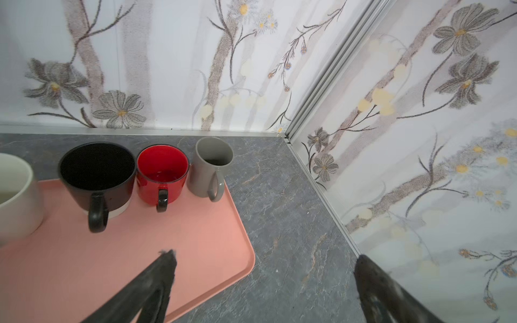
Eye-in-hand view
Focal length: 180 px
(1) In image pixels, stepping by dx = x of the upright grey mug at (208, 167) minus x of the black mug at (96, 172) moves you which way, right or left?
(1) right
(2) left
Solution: 1
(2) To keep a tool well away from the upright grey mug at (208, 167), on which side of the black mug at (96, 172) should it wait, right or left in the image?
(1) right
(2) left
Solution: 2
